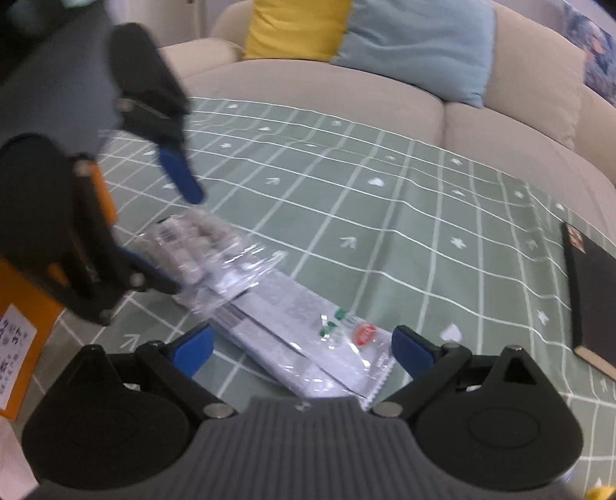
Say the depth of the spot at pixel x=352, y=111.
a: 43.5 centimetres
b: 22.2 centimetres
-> a
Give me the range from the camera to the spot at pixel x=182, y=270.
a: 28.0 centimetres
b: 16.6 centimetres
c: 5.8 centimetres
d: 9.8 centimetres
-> b
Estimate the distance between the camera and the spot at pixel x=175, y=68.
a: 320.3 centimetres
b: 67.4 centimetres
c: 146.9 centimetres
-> b
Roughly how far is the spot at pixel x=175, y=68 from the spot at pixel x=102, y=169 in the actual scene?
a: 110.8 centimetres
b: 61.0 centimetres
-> b
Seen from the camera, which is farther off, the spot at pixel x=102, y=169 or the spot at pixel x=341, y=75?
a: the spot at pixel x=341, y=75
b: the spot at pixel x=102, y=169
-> a
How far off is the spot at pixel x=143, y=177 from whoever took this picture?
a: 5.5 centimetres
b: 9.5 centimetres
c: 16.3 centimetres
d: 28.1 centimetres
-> d
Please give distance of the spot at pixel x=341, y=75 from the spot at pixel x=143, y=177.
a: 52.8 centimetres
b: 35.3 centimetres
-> a
